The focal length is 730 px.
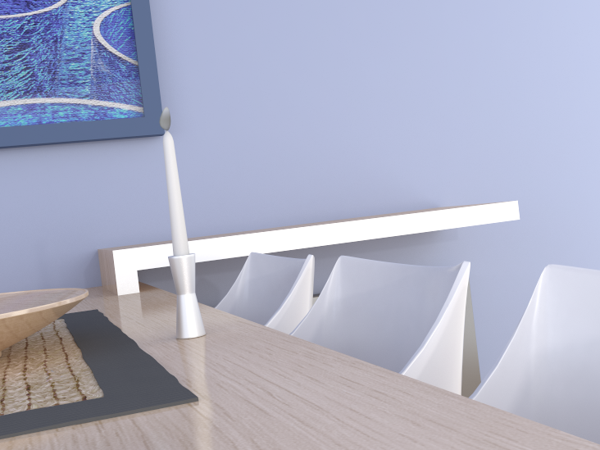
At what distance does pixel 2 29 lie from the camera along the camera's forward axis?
7.24 ft

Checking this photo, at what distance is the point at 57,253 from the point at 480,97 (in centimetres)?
171

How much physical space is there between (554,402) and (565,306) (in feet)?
0.36

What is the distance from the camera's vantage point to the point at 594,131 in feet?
10.1

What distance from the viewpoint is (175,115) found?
8.08ft

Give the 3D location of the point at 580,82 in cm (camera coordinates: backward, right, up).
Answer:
(-307, 115, 59)

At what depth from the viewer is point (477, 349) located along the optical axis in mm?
2860

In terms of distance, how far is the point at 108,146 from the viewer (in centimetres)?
238

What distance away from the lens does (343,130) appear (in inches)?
106

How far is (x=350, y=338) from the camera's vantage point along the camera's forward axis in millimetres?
1375

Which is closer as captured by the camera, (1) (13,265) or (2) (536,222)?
(1) (13,265)

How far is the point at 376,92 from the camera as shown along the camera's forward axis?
274 cm

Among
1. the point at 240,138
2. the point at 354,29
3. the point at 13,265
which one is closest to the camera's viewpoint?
the point at 13,265

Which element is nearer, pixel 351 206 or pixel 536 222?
pixel 351 206

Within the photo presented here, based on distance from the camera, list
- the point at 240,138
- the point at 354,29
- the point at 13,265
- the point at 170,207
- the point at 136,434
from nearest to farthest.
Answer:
the point at 136,434 → the point at 170,207 → the point at 13,265 → the point at 240,138 → the point at 354,29

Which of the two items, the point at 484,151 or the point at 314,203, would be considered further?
the point at 484,151

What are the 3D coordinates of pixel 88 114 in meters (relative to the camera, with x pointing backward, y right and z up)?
(-2.30, -0.68, 0.36)

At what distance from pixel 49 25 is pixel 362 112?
1.14m

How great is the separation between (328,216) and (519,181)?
0.83m

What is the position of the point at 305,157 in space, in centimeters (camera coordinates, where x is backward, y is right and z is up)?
(-263, 2, 24)

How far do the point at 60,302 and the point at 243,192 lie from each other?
5.23ft

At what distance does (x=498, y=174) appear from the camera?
2916 millimetres

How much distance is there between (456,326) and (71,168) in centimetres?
167
